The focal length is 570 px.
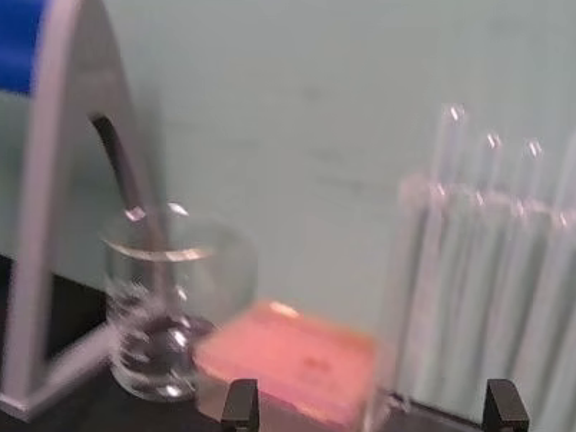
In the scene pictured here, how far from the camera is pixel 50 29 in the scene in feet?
1.158

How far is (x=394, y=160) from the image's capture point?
0.379 m

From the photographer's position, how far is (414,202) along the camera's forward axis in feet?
1.235

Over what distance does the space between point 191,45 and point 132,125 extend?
0.248 feet

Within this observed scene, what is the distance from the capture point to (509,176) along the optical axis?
34.2 cm

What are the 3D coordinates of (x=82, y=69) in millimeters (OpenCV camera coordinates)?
(-127, -92, 366)

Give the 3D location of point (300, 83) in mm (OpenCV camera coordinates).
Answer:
(9, -93, 397)

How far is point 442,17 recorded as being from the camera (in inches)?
13.28

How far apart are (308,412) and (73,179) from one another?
319 millimetres

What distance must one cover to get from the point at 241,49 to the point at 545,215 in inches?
9.42

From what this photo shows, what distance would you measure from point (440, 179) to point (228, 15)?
19.2 cm

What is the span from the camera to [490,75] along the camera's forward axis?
1.089 feet

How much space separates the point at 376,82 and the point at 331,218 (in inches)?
4.13

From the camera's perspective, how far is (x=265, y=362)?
37.6cm

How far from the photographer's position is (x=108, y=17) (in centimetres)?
37.3

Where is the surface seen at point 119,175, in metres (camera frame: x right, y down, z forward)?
(-0.124, -0.030, 0.434)

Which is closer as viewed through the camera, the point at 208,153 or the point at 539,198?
the point at 539,198

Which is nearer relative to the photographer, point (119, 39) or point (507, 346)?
point (507, 346)

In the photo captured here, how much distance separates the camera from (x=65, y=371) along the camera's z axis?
1.368ft

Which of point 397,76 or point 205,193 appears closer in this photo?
point 397,76

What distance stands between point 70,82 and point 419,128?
22.0 cm
